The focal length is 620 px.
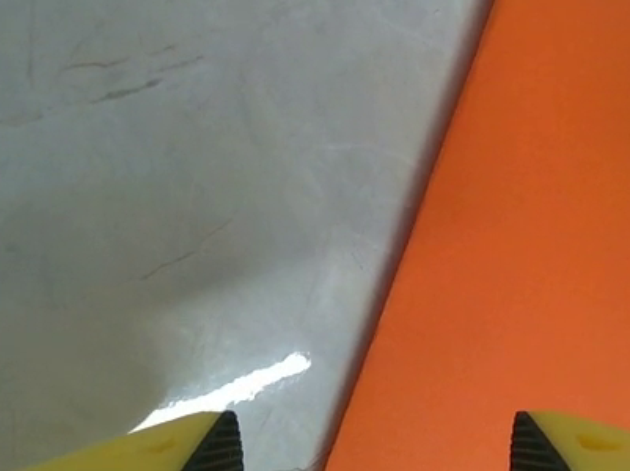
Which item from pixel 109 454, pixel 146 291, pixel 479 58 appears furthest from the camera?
pixel 479 58

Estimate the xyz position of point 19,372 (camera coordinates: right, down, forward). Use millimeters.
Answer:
(-41, 19, 90)

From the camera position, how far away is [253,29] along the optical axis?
98mm

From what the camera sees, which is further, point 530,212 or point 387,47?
point 530,212

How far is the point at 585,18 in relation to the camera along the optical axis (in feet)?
0.457

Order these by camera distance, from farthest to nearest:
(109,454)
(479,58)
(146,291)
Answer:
(479,58) → (146,291) → (109,454)

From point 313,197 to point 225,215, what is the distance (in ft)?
0.057

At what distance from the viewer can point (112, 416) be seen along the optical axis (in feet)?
0.326

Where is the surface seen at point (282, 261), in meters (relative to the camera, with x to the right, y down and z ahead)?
(-0.006, 0.005, 0.111)

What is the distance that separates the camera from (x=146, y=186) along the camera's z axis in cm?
9.4

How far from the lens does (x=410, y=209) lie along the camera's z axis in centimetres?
12.7

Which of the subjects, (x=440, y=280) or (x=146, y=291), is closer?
(x=146, y=291)

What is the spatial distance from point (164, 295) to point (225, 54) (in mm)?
39

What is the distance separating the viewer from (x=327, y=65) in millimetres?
107

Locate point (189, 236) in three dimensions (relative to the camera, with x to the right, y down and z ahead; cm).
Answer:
(-2.0, 0.0, 10.0)

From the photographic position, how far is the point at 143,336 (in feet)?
0.326

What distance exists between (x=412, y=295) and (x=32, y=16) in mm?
86

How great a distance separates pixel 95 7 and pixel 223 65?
0.020 m

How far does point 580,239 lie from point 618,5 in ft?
0.195

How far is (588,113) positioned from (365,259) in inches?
2.82

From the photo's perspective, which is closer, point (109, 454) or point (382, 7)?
point (109, 454)

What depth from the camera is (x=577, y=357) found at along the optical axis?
0.165m

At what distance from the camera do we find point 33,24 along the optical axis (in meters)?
0.081
